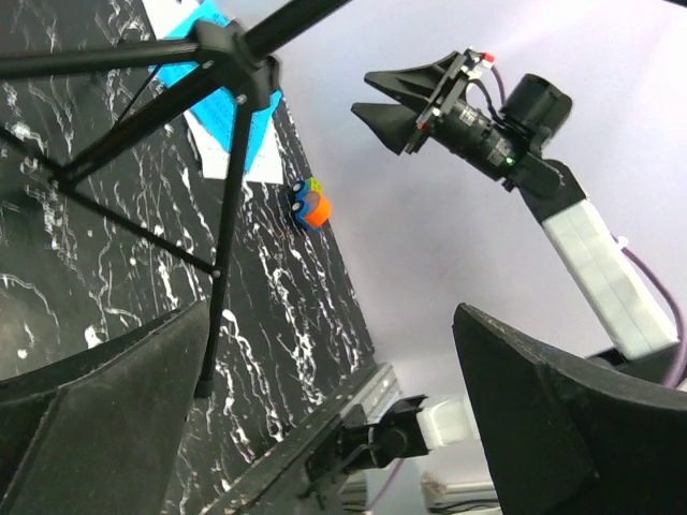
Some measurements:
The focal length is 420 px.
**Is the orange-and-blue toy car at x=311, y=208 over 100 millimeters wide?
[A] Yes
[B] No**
[B]

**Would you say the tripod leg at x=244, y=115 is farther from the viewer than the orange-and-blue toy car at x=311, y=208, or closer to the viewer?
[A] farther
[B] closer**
[B]

